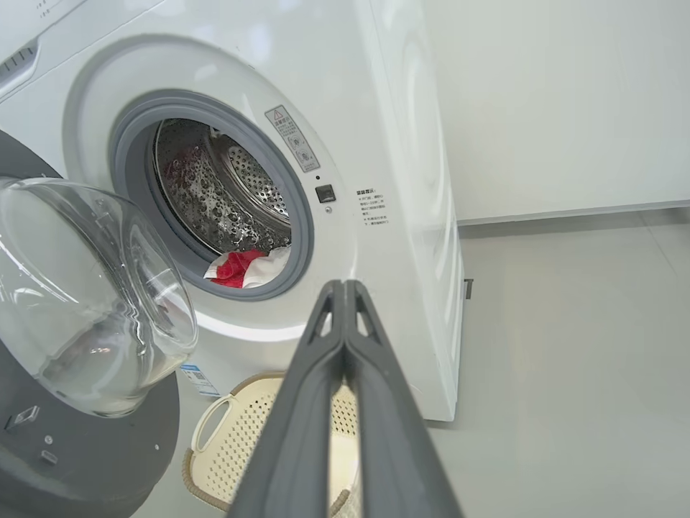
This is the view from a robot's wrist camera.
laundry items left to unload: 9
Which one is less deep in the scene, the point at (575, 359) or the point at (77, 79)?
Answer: The point at (77, 79)
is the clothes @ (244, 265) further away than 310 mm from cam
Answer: Yes
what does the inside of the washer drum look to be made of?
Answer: shiny metal, likely stainless steel
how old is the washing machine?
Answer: can't tell from the photo
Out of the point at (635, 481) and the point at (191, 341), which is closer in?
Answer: The point at (191, 341)
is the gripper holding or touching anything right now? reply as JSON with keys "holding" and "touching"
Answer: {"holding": null, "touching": null}
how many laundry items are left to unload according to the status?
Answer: 9 items
